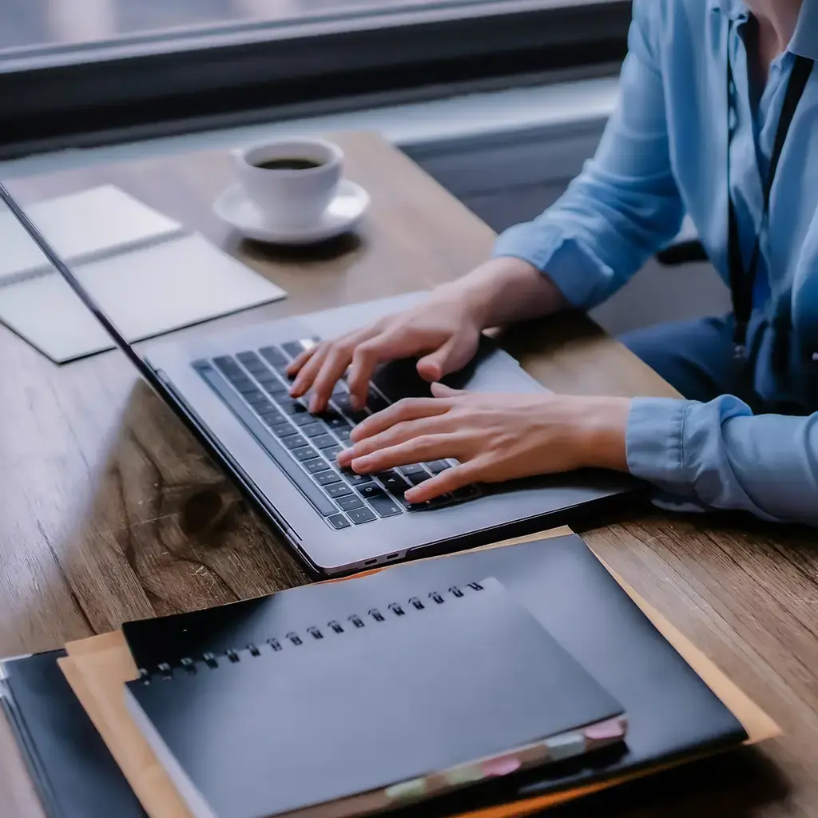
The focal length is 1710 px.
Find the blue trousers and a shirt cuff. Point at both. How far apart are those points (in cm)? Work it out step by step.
Blue trousers: pixel (692, 356), depth ≈ 171.5 cm
Shirt cuff: pixel (558, 261), depth ≈ 153.9 cm
Difference in the image plane ≈ 17.0 cm
Depth difference = 171.5 - 153.9 = 17.6 cm
Total distance = √(difference in the image plane² + depth difference²) = √(17.0² + 17.6²) = 24.5 cm
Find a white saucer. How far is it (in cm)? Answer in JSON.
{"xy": [304, 235], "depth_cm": 159.2}
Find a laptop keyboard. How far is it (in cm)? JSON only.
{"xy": [318, 438], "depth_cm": 130.9}
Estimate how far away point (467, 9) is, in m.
2.169
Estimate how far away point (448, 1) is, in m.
2.173
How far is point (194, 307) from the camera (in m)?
1.493
